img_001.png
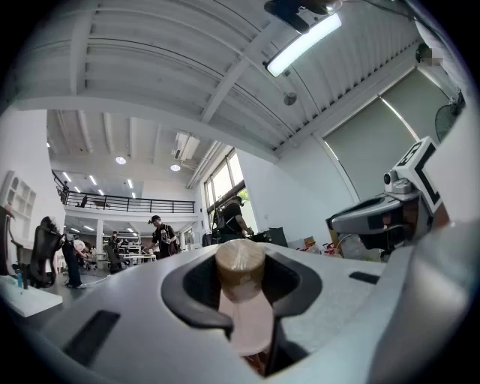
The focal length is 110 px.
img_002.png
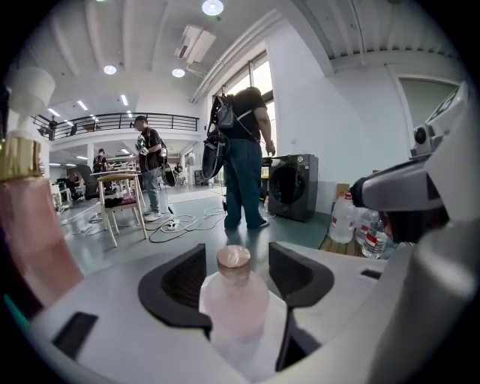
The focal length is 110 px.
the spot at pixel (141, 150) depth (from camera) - 1.25 m
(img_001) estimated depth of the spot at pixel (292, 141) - 2.46 m
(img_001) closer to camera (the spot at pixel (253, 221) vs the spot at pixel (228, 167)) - the spot at pixel (253, 221)
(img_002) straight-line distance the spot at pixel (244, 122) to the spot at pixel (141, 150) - 1.45 m
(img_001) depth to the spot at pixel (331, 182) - 1.86 m
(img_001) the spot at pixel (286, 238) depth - 2.43 m
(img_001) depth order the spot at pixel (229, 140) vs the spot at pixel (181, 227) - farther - the spot at pixel (181, 227)
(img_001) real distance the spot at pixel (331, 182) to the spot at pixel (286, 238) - 1.56 m
